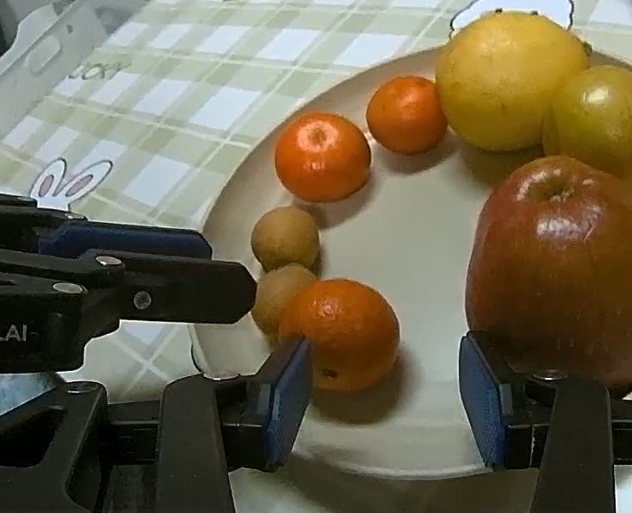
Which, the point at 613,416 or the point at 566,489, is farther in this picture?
the point at 613,416

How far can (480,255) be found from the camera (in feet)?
0.532

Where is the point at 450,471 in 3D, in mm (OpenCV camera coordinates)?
(34, 57, 160)

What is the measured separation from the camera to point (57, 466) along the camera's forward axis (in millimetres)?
69

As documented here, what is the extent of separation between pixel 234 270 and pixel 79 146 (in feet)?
0.902

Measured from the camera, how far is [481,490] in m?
0.180

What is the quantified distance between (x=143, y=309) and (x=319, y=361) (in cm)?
5.4

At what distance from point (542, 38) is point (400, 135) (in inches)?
2.81

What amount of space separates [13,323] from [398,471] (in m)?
0.104

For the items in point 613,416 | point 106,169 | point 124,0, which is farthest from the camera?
point 124,0

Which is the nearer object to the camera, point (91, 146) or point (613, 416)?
point (613, 416)

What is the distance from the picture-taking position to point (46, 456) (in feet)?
0.234

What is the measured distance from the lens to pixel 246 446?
0.099 meters

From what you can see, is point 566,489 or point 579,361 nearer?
point 566,489

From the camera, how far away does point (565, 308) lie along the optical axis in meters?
0.144

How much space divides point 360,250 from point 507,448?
164 millimetres

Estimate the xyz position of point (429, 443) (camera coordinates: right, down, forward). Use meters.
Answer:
(0.033, 0.057, 0.188)

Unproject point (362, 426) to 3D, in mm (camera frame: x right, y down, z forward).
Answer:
(14, 55, 204)

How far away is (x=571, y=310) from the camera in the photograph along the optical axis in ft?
0.472

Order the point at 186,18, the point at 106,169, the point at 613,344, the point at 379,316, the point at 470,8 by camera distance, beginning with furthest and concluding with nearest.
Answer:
the point at 186,18
the point at 106,169
the point at 470,8
the point at 379,316
the point at 613,344

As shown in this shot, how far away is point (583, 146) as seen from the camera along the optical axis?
19.7 centimetres

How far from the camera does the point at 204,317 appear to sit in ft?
0.611

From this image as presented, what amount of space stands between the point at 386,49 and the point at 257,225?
156mm
